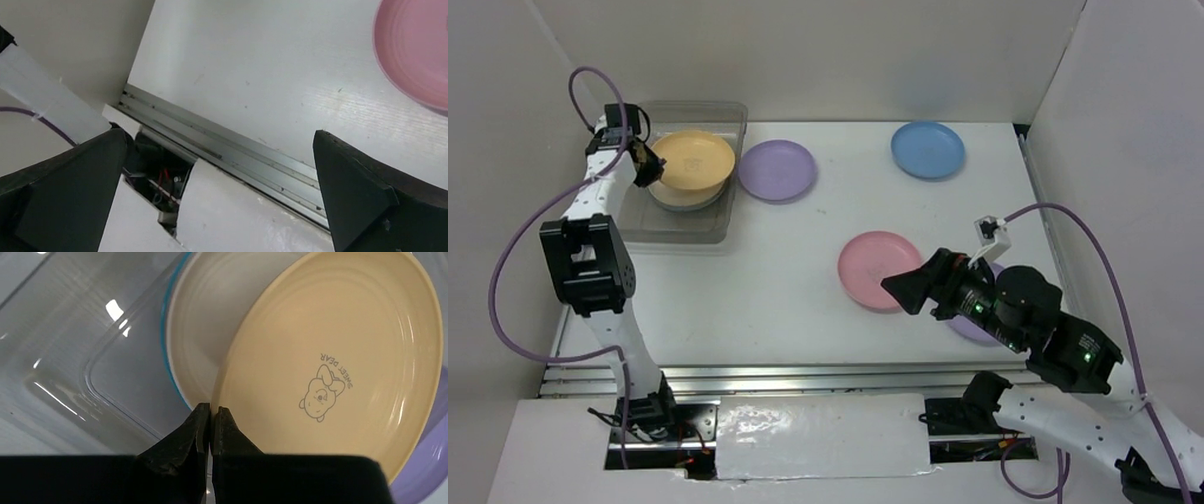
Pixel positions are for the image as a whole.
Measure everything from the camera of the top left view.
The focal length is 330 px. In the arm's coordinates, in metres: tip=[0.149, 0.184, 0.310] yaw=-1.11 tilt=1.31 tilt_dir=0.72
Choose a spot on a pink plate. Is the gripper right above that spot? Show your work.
Pink plate: pixel (442, 30)
Spot straight below the gripper: (414, 180)
Offset right in the picture ≈ 0.056 m
Offset up in the picture ≈ 0.158 m
Picture right, in the arm's axes = (cos(yaw), sin(yaw)) = (cos(-1.11), sin(-1.11)) = (0.445, -0.896)
Picture up, in the arm's axes = (-sin(yaw), cos(yaw)) = (0.896, 0.445)
Move = offset right * picture right + offset up * picture up = 0.056 * (0.445, -0.896) + 0.158 * (0.896, 0.445) = (0.166, 0.020) m
Target = tip + move = (0.149, 0.184) + (0.166, 0.020) = (0.315, 0.204) m
Distance to move = sqrt(0.166^2 + 0.020^2) = 0.167 m
Lined up (within 0.02 m)? 0.167 >= 0.02, so no
